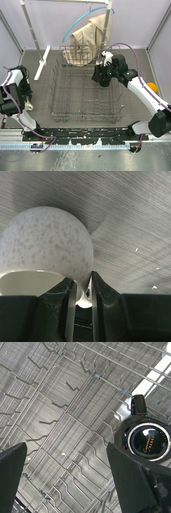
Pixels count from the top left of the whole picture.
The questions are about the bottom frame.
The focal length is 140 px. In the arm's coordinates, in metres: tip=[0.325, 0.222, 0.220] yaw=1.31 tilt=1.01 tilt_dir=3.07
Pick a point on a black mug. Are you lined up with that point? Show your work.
Black mug: at (148, 439)
Where the gripper would land if lowered vertically: (91, 445)
Offset right in the picture ≈ 0.089 m
Offset up in the picture ≈ 0.007 m
Picture right, in the arm's axes = (cos(yaw), sin(yaw)) = (cos(1.31), sin(1.31)) = (0.258, 0.966)
Picture up, in the arm's axes = (-sin(yaw), cos(yaw)) = (-0.966, 0.258)
Move = offset right · picture right + offset up · picture up = 0.089 · (0.258, 0.966) + 0.007 · (-0.966, 0.258) = (0.016, 0.088) m
Target = tip + move = (0.325, 0.222) + (0.016, 0.088) = (0.341, 0.310) m
Length of the move = √(0.016² + 0.088²) = 0.089 m
Lined up (within 0.02 m)? 0.089 ≥ 0.02, so no
